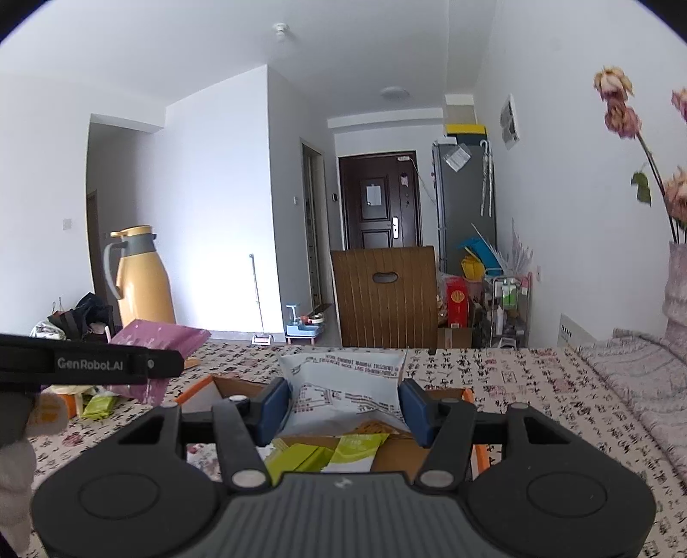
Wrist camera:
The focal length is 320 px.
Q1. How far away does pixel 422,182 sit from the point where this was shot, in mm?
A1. 4277 mm or so.

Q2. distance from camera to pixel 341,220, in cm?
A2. About 466.4 cm.

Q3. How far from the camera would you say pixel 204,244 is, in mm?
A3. The camera is 2912 mm from pixel 204,244.

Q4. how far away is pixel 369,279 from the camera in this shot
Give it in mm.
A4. 1162 mm, roughly.

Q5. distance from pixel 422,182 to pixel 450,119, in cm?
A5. 125.5 cm or so.

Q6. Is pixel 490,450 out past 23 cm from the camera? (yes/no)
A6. yes

